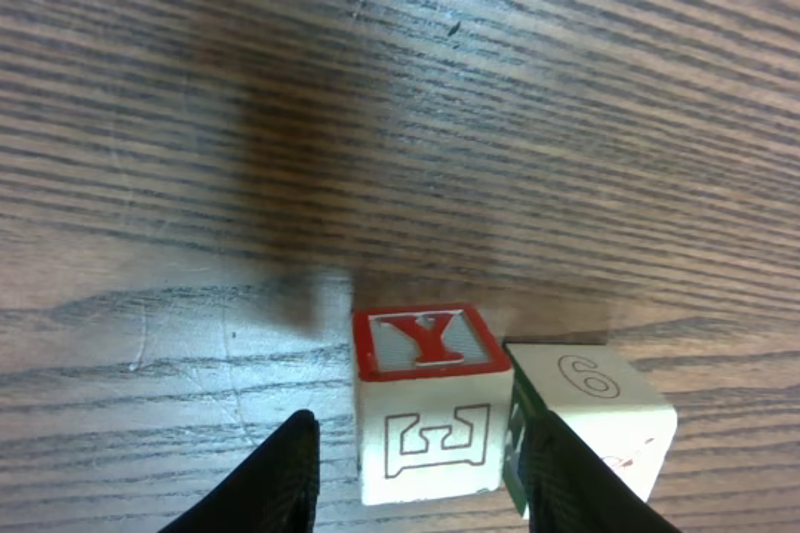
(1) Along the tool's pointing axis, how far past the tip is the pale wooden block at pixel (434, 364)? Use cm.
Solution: 0.6
